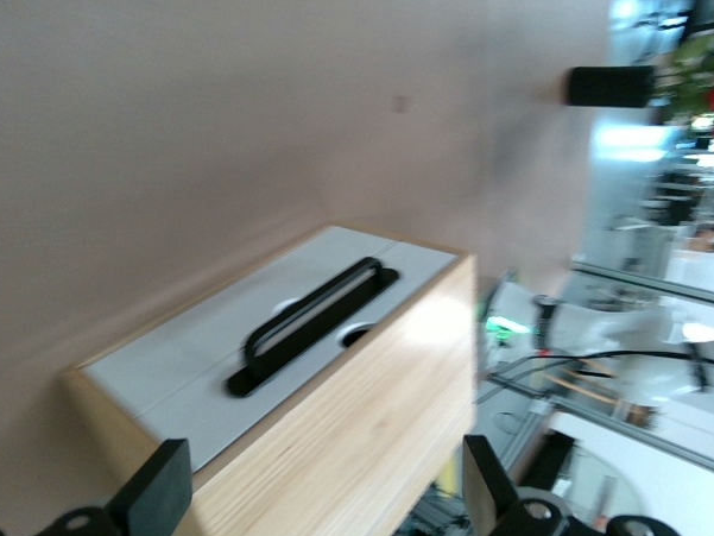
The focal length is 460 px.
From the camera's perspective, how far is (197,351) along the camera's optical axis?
1.305 feet

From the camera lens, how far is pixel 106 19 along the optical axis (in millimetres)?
356

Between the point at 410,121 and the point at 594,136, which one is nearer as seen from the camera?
the point at 410,121

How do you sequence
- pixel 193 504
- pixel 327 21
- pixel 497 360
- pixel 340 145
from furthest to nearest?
pixel 497 360 → pixel 340 145 → pixel 327 21 → pixel 193 504

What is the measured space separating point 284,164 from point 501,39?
565 mm

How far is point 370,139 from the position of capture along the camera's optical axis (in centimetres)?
62.9

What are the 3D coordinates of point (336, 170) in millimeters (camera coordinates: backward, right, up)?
(-594, -26, 125)

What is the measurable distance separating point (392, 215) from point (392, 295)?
0.305 metres

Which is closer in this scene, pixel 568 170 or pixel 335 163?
pixel 335 163

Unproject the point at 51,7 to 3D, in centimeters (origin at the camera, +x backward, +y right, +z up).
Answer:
(-32.8, -21.8, 18.6)

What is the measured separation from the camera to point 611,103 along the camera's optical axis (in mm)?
1110

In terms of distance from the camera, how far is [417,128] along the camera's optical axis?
70.9 centimetres

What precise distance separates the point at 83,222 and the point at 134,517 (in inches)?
12.96

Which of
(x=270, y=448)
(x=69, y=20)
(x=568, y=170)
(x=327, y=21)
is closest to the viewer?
(x=270, y=448)

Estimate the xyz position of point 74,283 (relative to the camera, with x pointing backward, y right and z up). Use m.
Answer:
(-0.383, -0.237, -0.013)

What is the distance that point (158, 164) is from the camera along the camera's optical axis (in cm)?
41.5

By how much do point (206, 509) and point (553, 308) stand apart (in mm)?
910

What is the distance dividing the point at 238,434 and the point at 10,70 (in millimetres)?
297

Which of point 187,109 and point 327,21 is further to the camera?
point 327,21

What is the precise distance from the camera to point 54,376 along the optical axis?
388 millimetres

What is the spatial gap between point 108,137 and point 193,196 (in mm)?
92

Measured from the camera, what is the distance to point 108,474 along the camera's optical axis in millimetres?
447

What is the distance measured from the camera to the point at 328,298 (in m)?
0.391
